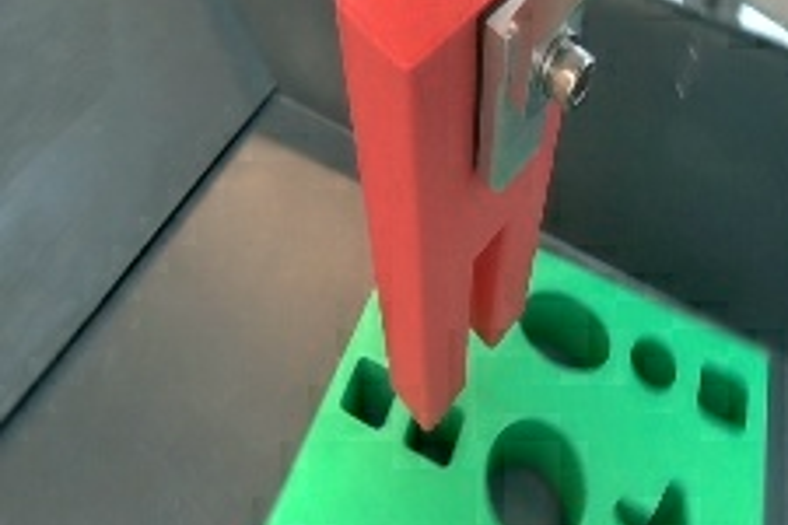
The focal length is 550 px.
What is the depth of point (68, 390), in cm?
35.6
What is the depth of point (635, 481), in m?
0.28
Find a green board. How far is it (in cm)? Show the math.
Location: (597, 484)
Opposite edges: (299, 458), (765, 458)
Span in pixels = 765 - 299 = 466 px
True span ≈ 24.9 cm
Depth = focal length * true span / span in pixels = 550 * 24.9 / 466 = 29.4 cm
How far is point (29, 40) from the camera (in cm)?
37.5
